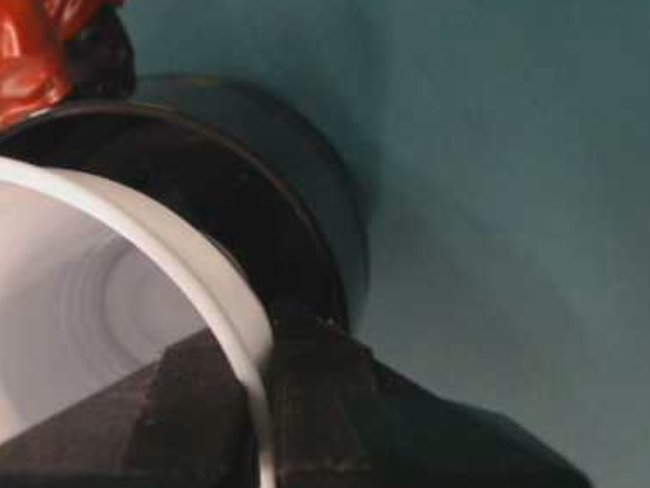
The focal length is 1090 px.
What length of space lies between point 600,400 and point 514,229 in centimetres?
4.1

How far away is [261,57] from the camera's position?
21.9 centimetres

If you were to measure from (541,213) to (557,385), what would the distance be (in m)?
0.037

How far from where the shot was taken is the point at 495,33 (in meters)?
0.213

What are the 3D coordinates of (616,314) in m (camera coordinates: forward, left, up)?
(0.222, -0.060, -0.014)

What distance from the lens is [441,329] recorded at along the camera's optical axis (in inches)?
8.94

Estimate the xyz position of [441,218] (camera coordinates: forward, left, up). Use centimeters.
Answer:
(22.2, -2.4, 0.5)

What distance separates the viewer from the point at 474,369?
8.98 inches

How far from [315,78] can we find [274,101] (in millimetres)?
13

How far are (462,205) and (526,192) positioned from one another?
0.013 m

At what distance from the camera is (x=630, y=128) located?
21.4 cm

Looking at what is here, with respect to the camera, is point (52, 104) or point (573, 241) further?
point (573, 241)

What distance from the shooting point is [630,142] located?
21.4 cm

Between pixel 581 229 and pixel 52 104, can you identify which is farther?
pixel 581 229

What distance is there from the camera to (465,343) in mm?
227

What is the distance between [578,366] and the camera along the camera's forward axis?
225mm

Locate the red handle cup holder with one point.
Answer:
(270,186)
